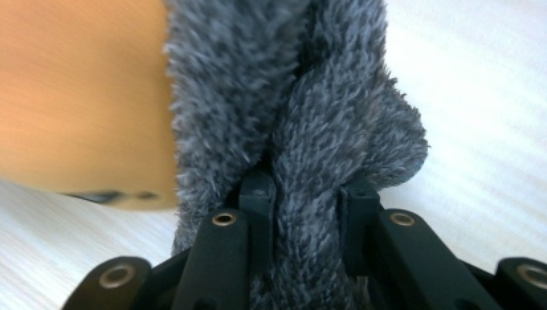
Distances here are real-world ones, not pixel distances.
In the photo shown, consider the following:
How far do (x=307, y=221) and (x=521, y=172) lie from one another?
126 millimetres

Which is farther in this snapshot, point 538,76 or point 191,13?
point 538,76

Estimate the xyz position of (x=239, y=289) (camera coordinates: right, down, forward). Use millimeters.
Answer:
(-6, 23, 49)

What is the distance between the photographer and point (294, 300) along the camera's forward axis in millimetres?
74

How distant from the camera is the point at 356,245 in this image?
2.96 inches

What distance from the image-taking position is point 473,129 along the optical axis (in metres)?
0.142

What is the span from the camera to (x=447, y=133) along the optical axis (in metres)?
0.142

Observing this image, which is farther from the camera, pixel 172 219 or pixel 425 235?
pixel 172 219

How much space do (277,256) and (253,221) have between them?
1.2cm

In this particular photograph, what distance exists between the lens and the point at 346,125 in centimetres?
7.3

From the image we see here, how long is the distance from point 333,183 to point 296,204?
1.1cm

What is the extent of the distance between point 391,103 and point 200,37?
6.1 cm

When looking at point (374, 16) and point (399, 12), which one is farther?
point (399, 12)

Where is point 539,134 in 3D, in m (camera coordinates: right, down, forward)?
(0.130, -0.010, 0.141)

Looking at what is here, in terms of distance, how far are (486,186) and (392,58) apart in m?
0.077

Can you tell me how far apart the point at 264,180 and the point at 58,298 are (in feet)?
0.413

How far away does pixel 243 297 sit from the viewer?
0.048 metres

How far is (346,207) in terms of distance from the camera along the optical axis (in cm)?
7.4

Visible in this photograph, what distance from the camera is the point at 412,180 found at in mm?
138

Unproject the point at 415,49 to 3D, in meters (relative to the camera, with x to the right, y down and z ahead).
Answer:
(0.075, -0.056, 0.151)

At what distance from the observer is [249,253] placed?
0.064 meters
